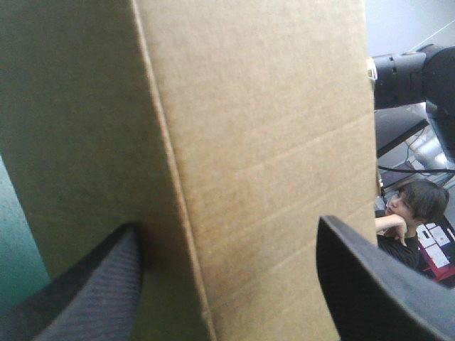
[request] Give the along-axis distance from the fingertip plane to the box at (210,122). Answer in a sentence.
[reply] Only counting the approach direction, the box at (210,122) is forward of the fingertip plane by 0.7 centimeters.
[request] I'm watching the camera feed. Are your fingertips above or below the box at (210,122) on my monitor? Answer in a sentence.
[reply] The fingertips appear below the box at (210,122) in the image.
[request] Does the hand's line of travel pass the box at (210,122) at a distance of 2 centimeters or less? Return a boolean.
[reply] False
